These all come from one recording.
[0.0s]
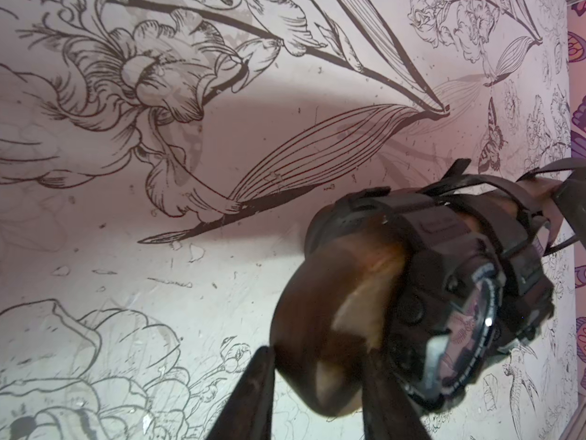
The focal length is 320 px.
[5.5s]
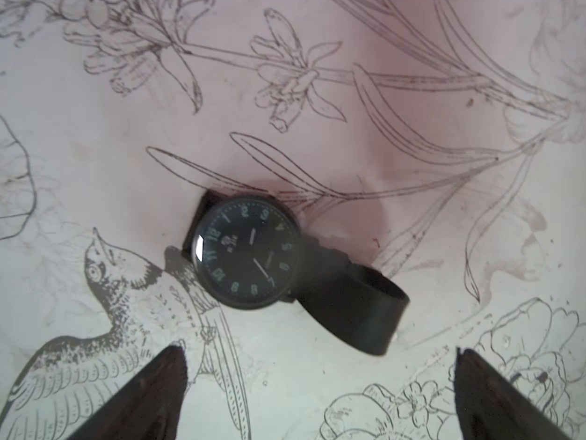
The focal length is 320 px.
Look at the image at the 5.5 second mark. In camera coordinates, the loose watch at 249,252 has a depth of 11.0 centimeters.
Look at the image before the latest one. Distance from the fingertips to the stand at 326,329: 2.0 centimeters.
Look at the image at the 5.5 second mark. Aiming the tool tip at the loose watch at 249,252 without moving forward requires 2.5 centimeters left and 1.9 centimeters up.
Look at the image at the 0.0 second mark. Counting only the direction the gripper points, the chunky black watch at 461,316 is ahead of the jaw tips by 0.6 centimeters.
